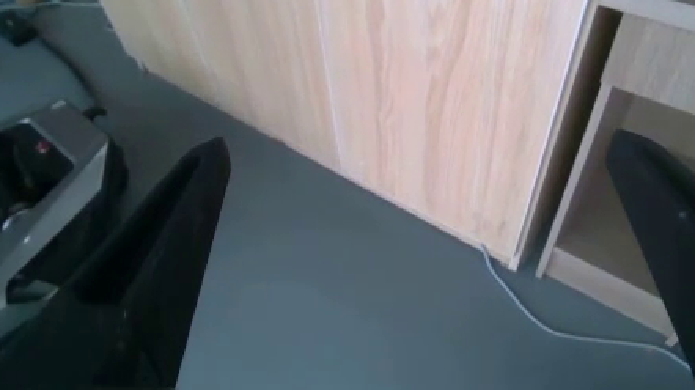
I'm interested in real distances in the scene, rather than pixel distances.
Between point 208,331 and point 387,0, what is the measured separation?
2.216ft

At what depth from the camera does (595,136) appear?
705 millimetres

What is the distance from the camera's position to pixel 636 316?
36.88 inches

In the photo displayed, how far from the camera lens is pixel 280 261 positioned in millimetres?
1060

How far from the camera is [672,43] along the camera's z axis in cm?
54.3

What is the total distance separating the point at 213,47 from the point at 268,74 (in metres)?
0.16

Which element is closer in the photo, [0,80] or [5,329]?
[5,329]

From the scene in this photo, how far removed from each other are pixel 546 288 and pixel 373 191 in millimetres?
392

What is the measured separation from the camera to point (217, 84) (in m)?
1.17

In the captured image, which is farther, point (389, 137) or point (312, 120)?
point (312, 120)

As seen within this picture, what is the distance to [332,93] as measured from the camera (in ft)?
3.08

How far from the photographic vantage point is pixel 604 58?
666 millimetres

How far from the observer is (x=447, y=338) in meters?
0.95

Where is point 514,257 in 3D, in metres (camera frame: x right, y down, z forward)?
(0.315, 0.116, 0.961)

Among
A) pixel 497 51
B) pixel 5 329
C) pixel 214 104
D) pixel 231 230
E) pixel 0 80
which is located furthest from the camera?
pixel 0 80

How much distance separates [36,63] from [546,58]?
137.3 cm

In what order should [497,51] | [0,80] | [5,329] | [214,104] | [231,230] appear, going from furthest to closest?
[0,80] > [214,104] > [231,230] > [5,329] > [497,51]

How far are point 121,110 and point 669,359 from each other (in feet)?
4.29

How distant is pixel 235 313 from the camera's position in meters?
1.01

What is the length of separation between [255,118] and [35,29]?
0.81 m

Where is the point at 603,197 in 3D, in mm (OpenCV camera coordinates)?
(492, 5, 973)

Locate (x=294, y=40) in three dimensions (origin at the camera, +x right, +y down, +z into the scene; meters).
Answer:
(-0.091, -0.271, 0.900)
